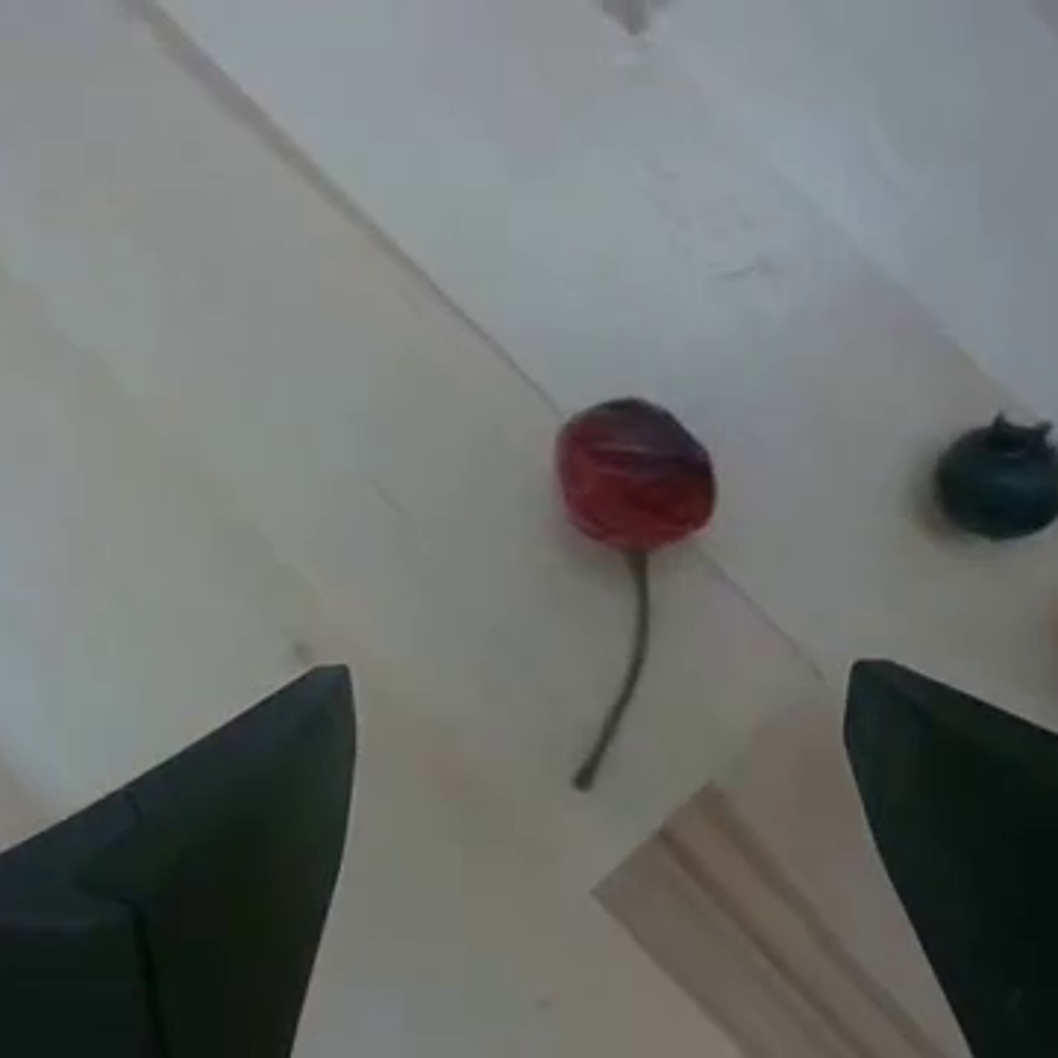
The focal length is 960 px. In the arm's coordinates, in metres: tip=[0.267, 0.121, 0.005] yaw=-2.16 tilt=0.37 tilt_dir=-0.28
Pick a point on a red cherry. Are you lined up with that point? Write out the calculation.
Red cherry: at (633, 474)
Where the gripper would land: (608, 669)
Error right in the image: about 0.003 m
Error up in the image: about 0.026 m
Image right, in the arm's axes = (cos(yaw), sin(yaw)) = (cos(-2.16), sin(-2.16)) = (-0.556, -0.831)
Image up, in the arm's axes = (-sin(yaw), cos(yaw)) = (0.831, -0.556)
Move = error right * image right + error up * image up = 0.003 * (-0.556, -0.831) + 0.026 * (0.831, -0.556) = (0.020, -0.017) m
New position = tip + move = (0.267, 0.121) + (0.020, -0.017) = (0.287, 0.104) m
Distance to move = sqrt(0.020^2 + (-0.017)^2) = 0.026 m
Lined up (within 0.02 m)? 0.026 >= 0.02, so no
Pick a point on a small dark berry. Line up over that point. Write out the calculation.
Small dark berry: at (1003, 480)
Where the gripper would land: (608, 669)
Error right in the image: about 0.049 m
Error up in the image: about 0.026 m
Image right, in the arm's axes = (cos(yaw), sin(yaw)) = (cos(-2.16), sin(-2.16)) = (-0.556, -0.831)
Image up, in the arm's axes = (-sin(yaw), cos(yaw)) = (0.831, -0.556)
Move = error right * image right + error up * image up = 0.049 * (-0.556, -0.831) + 0.026 * (0.831, -0.556) = (-0.006, -0.055) m
New position = tip + move = (0.267, 0.121) + (-0.006, -0.055) = (0.261, 0.066) m
Distance to move = sqrt((-0.006)^2 + (-0.055)^2) = 0.055 m
Already lined up (within 0.02 m)? 0.055 >= 0.02, so no
